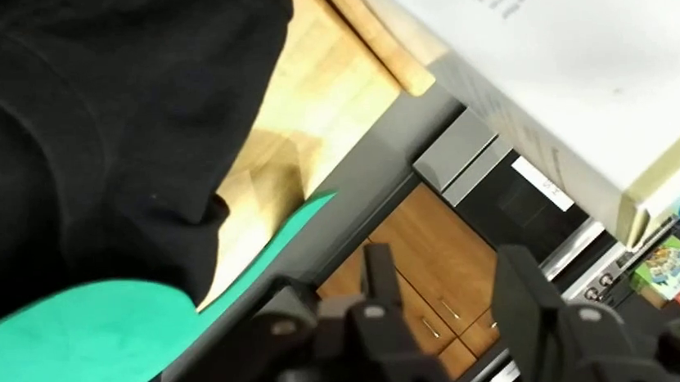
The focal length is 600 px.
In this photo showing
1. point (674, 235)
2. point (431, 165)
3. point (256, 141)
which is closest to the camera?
point (256, 141)

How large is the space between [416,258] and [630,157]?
2.212 meters

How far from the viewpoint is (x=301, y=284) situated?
8.241ft

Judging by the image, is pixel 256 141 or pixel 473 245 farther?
pixel 473 245

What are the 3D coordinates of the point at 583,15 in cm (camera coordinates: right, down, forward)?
(7.1, -5.1, 17.7)

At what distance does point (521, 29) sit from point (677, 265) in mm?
2217

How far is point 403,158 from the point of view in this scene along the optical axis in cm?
236.8

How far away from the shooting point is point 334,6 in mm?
372

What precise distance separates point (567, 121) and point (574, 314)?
63 millimetres

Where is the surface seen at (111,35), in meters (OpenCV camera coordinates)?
(-0.092, -0.063, 0.247)

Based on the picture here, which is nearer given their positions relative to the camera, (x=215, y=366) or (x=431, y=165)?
(x=215, y=366)

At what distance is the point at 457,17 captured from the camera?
7.68 inches

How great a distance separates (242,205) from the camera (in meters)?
0.413

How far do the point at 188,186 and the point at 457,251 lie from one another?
6.719ft

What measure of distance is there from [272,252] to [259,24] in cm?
21.8

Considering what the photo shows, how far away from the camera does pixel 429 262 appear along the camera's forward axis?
2.309 m

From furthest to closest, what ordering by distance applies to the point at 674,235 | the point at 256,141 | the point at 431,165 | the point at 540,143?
the point at 431,165 > the point at 674,235 > the point at 256,141 > the point at 540,143

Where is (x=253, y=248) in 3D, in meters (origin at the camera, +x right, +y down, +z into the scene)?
(-0.065, 0.043, 0.450)

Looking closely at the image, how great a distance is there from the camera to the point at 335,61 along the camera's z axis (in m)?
0.389

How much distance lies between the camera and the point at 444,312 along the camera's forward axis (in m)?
2.196

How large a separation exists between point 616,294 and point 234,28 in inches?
85.52

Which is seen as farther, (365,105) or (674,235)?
(674,235)

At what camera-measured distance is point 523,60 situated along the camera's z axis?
0.182 meters
